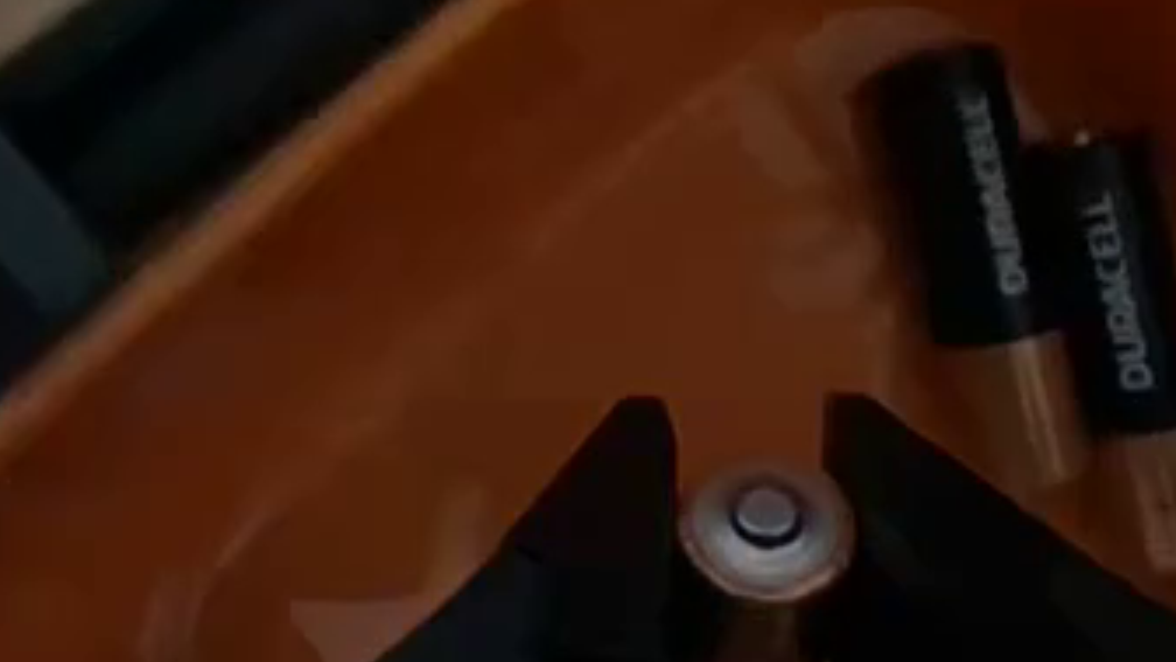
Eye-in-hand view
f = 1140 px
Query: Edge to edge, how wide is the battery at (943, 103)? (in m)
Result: 0.016 m
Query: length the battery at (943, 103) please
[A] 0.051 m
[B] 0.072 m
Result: [A] 0.051 m
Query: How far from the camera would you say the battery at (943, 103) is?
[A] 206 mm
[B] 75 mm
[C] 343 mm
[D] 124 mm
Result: [D] 124 mm
